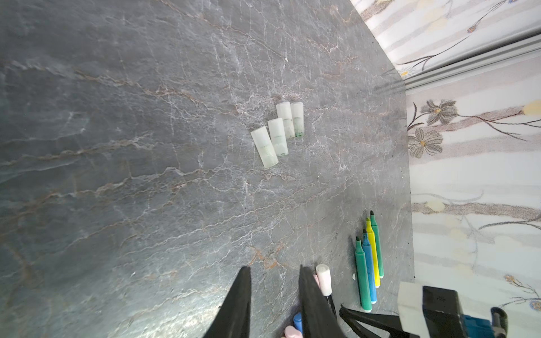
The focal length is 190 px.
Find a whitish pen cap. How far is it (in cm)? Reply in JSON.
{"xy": [322, 269], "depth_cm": 23.7}
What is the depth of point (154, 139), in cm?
12.7
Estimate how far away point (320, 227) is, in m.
0.254
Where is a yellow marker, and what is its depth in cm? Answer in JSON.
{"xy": [369, 224], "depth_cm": 34.5}
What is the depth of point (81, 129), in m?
0.103
